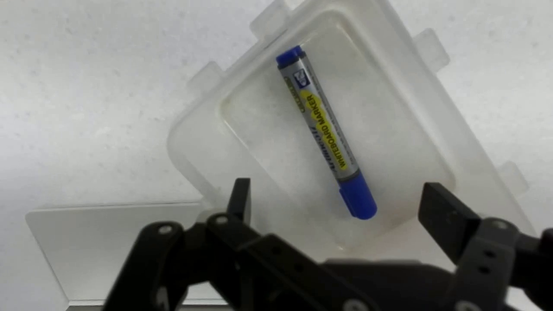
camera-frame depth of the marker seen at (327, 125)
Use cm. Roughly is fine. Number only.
20
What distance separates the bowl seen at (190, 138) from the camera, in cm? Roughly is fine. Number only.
24
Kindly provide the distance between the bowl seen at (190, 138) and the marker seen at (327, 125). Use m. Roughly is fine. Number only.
0.10
